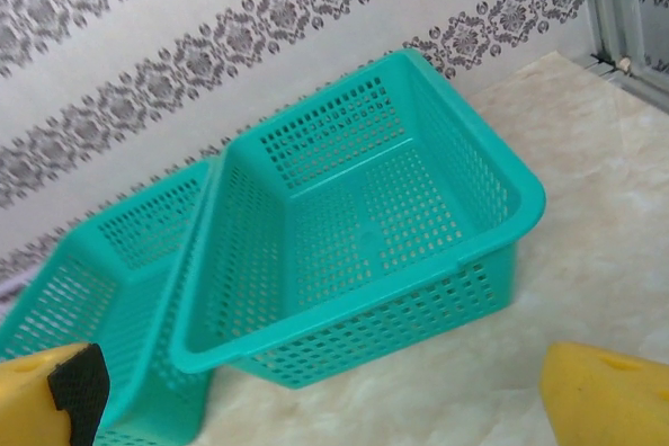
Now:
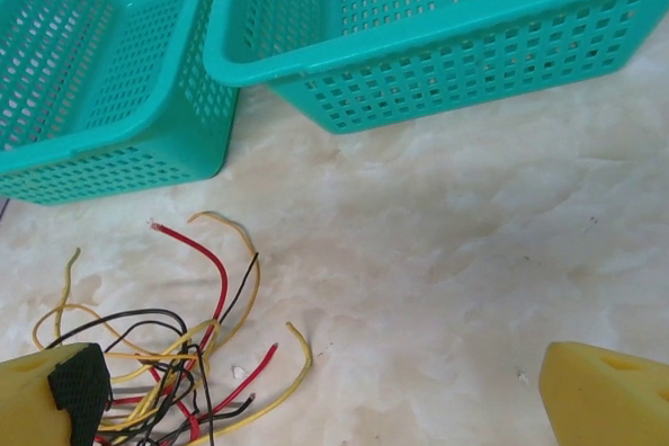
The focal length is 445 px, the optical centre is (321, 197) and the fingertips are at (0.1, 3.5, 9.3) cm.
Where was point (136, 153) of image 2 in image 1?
[116, 435]
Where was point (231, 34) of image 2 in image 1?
[193, 326]
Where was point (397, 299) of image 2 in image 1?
out of view
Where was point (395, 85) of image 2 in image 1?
[327, 347]
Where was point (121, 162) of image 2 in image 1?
[103, 445]
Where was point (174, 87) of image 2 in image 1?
[147, 371]
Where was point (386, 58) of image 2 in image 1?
[309, 334]
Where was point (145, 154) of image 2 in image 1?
[124, 435]
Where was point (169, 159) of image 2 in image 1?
[146, 435]
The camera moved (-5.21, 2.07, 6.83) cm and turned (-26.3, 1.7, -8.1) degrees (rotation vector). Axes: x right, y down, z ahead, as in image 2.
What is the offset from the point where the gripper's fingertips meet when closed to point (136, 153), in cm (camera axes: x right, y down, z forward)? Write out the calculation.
In image 1: (116, 435)
Lens distortion: small, but there's too little parallax to triangulate reliably
Depth by eye ≈ 28.4 cm
Right of the camera = (x - centre x) × depth / focal length = (136 - 321) × 28.4 / 445 = -11.8 cm
Down from the camera = (y - centre y) × depth / focal length = (153 - 197) × 28.4 / 445 = -2.8 cm
Offset = (right, down, depth) - fingertips = (-11.8, -2.8, 28.4) - (0.1, 3.5, 9.3) = (-11.9, -6.3, 19.1) cm
Between the fingers? no
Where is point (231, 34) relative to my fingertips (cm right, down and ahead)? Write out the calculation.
In image 1: (193, 326)
Lens distortion: small
With the camera's turn undone = (193, 326) rotated by (26.3, -1.7, 8.1) degrees = (178, 98)
Shift in y = 98 - 34 = 64 px
Pixels from centre = 98 - 197 = -99 px
Depth = (focal length × move down - pixels from centre × move ahead) / shift = (445 × 2.07 - (-99) × 6.83) / 64 = (921.15 - (-676.17)) / 64 = 1597.32 / 64 = 25.0 cm
Right of the camera = (x - centre x) × depth / focal length = (231 - 321) × 25.0 / 445 = -5.1 cm
Down from the camera = (y - centre y) × depth / focal length = (34 - 197) × 25.0 / 445 = -9.2 cm
Offset = (right, down, depth) - fingertips = (-5.1, -9.2, 25.0) - (0.1, 3.5, 9.3) = (-5.2, -12.7, 15.7) cm
Between the fingers? no
